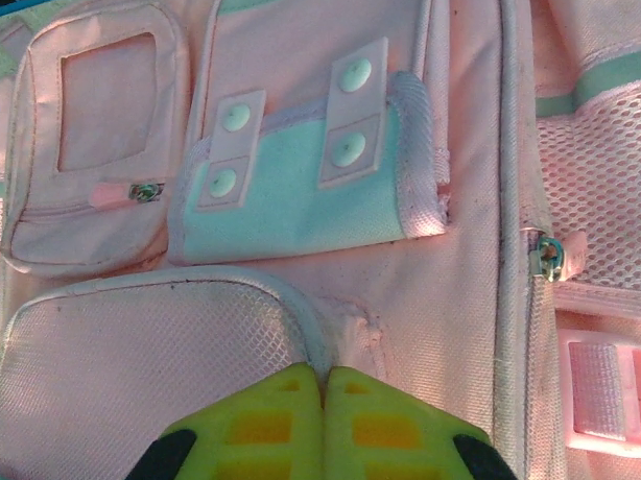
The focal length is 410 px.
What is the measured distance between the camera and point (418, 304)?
0.127m

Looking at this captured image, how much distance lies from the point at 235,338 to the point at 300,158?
0.069 metres

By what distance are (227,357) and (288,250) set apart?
0.046m

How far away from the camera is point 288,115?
155 mm

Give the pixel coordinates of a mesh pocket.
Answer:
[142, 356]

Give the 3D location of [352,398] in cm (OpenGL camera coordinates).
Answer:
(0.6, -2.9, -7.4)

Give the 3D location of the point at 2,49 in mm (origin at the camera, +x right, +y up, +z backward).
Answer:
(-254, 152, -321)

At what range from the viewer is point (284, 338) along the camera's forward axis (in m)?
0.102

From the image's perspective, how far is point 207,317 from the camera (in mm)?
113

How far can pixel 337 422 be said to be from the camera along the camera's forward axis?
6.6cm

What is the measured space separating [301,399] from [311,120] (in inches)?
4.12

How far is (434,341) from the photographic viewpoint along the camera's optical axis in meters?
0.123

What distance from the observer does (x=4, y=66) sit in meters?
0.317

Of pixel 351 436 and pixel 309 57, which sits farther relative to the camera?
pixel 309 57

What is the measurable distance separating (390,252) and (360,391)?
2.57 inches

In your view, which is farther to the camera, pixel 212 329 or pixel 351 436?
pixel 212 329

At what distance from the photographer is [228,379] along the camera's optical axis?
10.7 centimetres

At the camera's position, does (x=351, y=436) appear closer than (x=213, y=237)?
Yes

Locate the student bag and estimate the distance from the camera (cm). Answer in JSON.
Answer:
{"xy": [444, 305], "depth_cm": 12.4}
